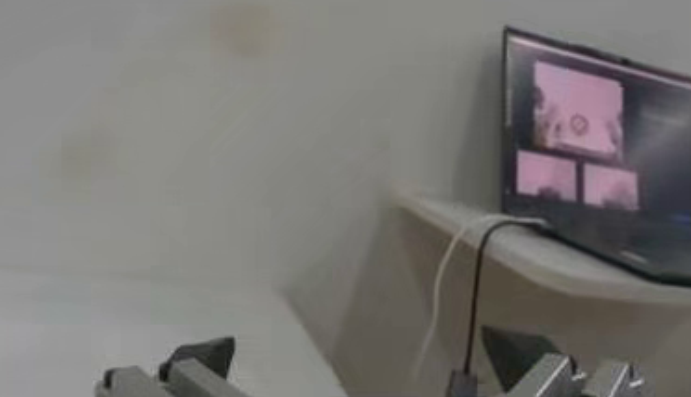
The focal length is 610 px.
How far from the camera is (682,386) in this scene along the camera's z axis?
3.551ft

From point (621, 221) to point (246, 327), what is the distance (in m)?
0.520

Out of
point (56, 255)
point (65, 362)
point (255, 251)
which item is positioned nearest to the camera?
point (65, 362)

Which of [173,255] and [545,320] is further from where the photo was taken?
[545,320]

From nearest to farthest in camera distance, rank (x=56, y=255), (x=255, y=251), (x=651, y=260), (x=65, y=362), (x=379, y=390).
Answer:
(x=65, y=362)
(x=651, y=260)
(x=56, y=255)
(x=255, y=251)
(x=379, y=390)

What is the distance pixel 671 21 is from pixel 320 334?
746 mm

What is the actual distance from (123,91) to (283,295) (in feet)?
1.070

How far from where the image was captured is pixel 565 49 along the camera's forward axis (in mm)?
900

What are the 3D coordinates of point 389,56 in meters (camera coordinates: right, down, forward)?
(0.059, -0.192, 0.833)

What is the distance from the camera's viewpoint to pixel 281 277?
2.711 ft

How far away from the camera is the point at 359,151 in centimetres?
84.0

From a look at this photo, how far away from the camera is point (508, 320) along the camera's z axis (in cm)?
92.9

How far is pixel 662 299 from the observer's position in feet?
1.832

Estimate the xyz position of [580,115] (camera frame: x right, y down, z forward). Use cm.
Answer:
(33.7, -11.8, 88.4)

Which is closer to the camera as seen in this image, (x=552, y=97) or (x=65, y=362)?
(x=65, y=362)

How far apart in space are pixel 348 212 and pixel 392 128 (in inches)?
5.15

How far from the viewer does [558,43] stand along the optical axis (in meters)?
0.896

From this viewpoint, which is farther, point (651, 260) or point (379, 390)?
point (379, 390)

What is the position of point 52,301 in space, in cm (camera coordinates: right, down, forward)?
(-30.5, 10.7, 62.8)

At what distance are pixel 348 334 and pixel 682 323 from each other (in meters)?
0.607

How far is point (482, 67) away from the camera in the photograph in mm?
885

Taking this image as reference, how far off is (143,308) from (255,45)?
1.137ft

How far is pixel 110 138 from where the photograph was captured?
724 mm
